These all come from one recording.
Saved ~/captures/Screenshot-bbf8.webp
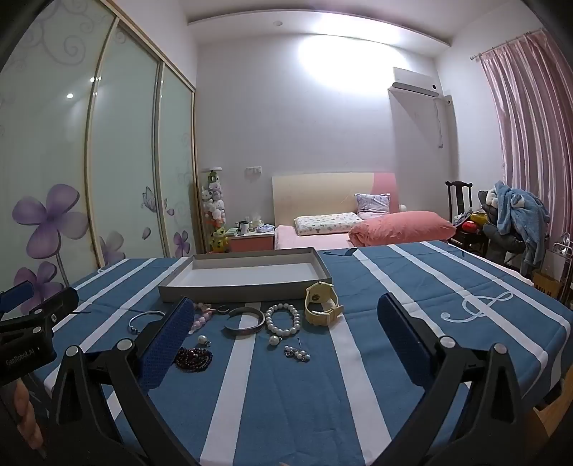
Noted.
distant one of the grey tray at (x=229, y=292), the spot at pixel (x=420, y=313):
The grey tray at (x=229, y=292).
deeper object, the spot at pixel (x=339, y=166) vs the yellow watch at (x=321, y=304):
The spot at pixel (x=339, y=166).
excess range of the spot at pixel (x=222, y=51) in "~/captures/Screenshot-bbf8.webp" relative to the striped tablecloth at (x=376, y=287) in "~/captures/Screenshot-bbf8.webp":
168 cm.
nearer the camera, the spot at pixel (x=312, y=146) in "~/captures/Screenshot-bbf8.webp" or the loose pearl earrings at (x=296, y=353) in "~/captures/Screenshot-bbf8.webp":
The loose pearl earrings at (x=296, y=353) in "~/captures/Screenshot-bbf8.webp".
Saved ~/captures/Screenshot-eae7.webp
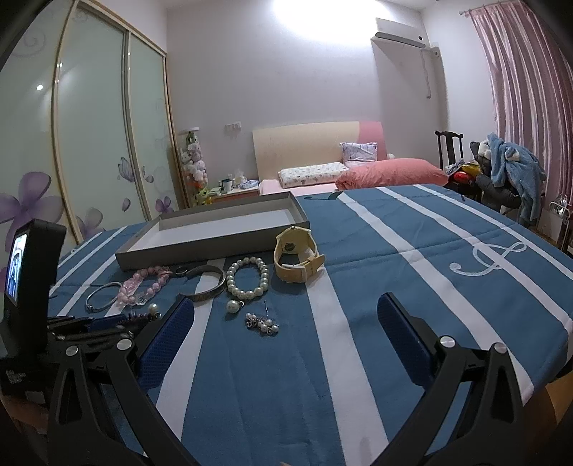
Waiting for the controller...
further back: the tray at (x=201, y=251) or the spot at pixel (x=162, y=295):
The tray at (x=201, y=251).
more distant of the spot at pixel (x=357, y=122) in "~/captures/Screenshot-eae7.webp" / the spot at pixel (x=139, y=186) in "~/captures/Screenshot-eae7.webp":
The spot at pixel (x=357, y=122) in "~/captures/Screenshot-eae7.webp".
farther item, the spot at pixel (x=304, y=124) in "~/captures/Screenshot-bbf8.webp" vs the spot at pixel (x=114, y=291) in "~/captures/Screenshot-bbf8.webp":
The spot at pixel (x=304, y=124) in "~/captures/Screenshot-bbf8.webp".
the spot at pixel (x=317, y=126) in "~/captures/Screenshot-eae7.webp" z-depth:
215 cm.
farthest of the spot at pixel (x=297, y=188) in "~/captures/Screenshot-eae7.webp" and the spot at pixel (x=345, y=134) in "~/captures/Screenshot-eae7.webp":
The spot at pixel (x=345, y=134) in "~/captures/Screenshot-eae7.webp".
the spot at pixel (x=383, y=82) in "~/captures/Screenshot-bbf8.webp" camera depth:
221 cm.
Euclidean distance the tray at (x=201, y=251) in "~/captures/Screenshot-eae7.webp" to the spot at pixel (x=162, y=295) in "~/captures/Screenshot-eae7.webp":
9 cm.
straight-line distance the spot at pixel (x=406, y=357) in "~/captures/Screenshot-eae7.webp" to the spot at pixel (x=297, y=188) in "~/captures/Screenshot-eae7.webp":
186 cm.
